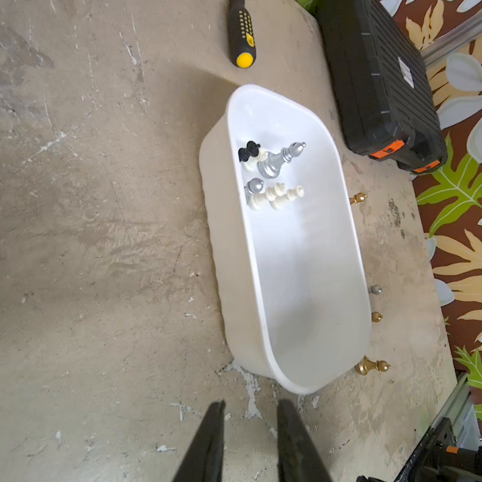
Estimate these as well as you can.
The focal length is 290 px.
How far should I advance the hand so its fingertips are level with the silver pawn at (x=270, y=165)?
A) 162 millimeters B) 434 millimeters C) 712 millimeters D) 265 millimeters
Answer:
D)
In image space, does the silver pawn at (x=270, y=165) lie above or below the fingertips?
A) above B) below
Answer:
A)
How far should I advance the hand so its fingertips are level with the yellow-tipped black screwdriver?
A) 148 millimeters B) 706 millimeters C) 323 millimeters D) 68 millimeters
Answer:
C)
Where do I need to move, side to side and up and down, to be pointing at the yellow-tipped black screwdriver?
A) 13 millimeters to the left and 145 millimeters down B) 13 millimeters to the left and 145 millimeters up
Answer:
B)
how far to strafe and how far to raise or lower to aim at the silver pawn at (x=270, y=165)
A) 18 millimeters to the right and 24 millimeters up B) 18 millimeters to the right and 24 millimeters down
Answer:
A)
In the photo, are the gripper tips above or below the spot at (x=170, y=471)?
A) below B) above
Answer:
B)
